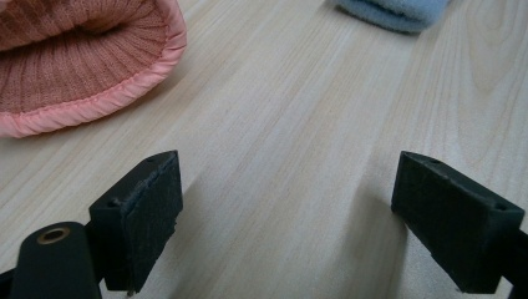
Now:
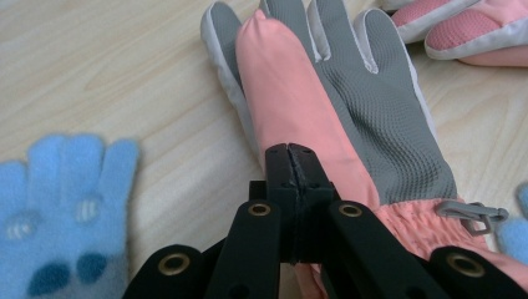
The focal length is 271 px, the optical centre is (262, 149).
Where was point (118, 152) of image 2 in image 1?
out of view
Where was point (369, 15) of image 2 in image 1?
out of view
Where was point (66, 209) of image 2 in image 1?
out of view
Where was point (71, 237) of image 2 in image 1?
out of view
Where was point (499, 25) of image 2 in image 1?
out of view
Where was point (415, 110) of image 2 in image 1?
out of view
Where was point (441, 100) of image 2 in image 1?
out of view
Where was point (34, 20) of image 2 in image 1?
out of view
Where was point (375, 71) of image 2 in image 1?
out of view
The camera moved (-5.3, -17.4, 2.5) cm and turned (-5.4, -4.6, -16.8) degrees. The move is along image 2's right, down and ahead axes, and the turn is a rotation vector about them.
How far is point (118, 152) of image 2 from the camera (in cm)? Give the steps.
In image 1: out of view, so can't triangulate
Depth by eye ≈ 14.5 cm
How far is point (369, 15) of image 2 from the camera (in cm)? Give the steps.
In image 1: out of view, so can't triangulate
Depth by eye ≈ 16.5 cm
